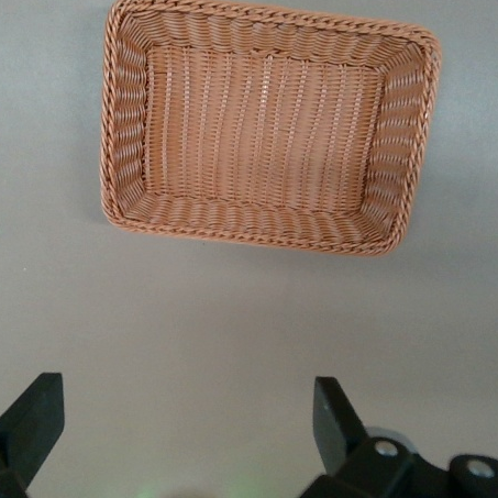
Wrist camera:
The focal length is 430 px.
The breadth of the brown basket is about 24.6cm.
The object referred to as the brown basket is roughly 34.4cm long.
